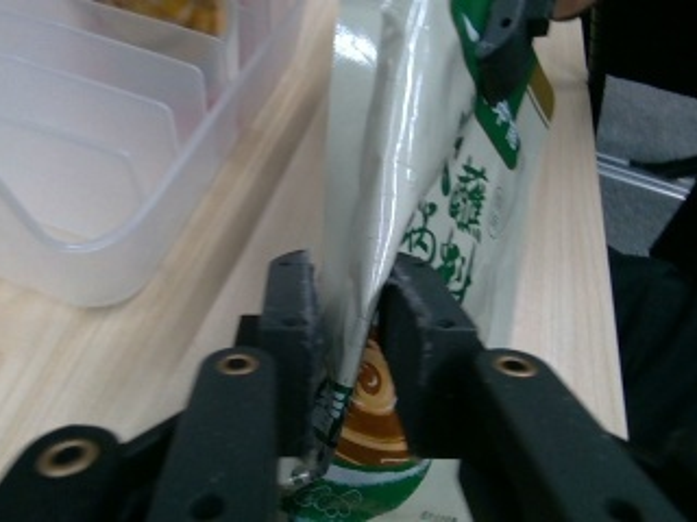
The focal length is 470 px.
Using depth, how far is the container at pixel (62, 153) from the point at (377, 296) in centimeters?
13.0 cm

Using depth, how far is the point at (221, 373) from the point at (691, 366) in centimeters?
31.8 cm

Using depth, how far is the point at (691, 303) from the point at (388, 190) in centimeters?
32.7 cm

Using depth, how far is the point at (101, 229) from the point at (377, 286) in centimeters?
14.6 cm

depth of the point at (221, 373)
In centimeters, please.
6.6 cm

